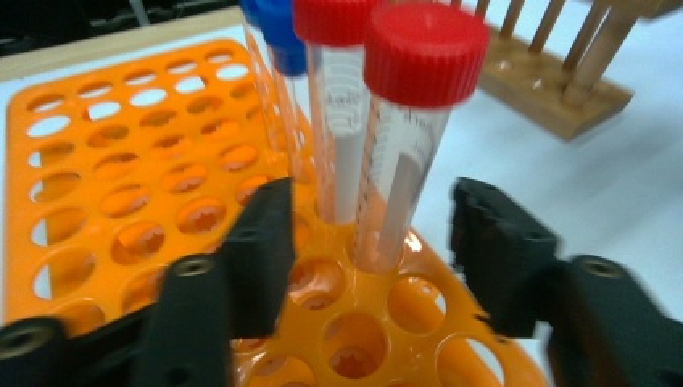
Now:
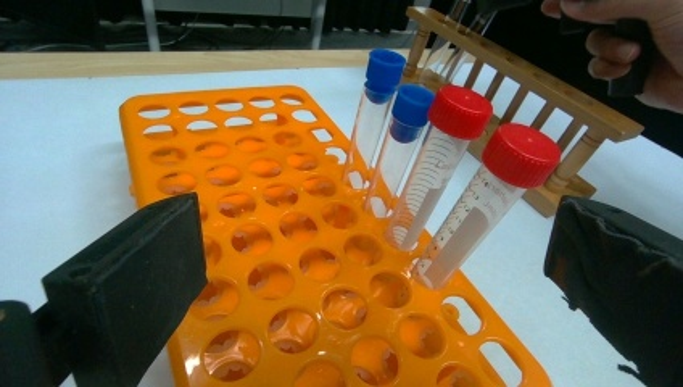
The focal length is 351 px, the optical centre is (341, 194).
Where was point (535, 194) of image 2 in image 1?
[547, 114]
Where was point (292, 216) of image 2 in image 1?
[195, 204]
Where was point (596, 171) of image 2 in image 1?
[635, 71]
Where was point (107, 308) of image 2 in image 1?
on the gripper
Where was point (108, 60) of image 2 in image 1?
[52, 56]
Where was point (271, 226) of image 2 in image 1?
[165, 221]
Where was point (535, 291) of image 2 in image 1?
hidden
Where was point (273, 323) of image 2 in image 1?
hidden
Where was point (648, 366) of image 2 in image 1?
on the gripper
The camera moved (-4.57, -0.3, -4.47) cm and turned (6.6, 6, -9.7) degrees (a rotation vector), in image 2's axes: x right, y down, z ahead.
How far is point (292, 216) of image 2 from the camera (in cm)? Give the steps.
Same point in image 1: (195, 204)
Lens distortion: small
With the camera's turn undone = (195, 204) rotated by (-6.6, -6, 9.7) degrees = (146, 217)
Disparity in x = 146 - 292 = -146 px
Pixels from centre = 146 - 341 = -195 px
Depth = (focal length * move right - pixels from centre * move ahead) / disparity = (351 * (-4.57) - (-195) * (-4.47)) / (-146) = (-1604.07 - 871.65) / (-146) = -2475.72 / (-146) = 17.0 cm
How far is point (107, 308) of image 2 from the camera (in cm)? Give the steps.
Same point in image 1: it moves with the camera, so can't triangulate
Depth ~ 5.5 cm
